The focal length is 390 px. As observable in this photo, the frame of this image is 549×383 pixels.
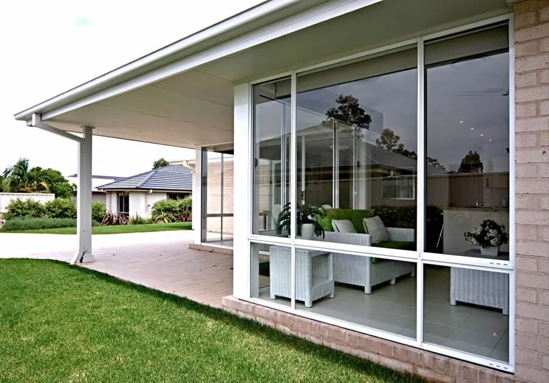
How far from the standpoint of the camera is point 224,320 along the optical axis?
413 centimetres

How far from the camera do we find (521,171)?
255 cm

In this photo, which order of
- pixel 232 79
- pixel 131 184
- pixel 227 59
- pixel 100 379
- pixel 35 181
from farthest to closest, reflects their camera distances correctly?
pixel 35 181
pixel 131 184
pixel 232 79
pixel 227 59
pixel 100 379

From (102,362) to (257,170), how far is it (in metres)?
2.32

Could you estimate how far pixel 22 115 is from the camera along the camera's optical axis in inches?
261

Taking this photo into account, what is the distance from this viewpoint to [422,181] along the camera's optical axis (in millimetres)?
3135

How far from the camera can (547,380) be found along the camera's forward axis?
2.42 m

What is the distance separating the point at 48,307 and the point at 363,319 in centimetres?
372

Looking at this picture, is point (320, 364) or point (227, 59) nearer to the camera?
point (320, 364)

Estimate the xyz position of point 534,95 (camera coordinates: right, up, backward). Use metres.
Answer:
(1.68, 0.62, -2.50)

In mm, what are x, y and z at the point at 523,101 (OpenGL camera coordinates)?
(1638, 593, -2541)

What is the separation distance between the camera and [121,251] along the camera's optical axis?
9422 millimetres

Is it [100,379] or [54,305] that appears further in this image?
[54,305]

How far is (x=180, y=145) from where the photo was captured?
1005 centimetres

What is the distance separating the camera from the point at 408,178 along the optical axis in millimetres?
3359

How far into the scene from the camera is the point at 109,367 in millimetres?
3078

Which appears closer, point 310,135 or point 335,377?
point 335,377

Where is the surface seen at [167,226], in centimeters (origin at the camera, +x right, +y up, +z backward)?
(-478, -155, -1727)

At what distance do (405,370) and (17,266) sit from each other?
289 inches

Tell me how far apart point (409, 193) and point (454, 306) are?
1.10 metres

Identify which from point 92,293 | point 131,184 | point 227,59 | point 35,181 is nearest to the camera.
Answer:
point 227,59

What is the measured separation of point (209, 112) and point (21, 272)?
4.42 metres

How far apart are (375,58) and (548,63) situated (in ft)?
4.43
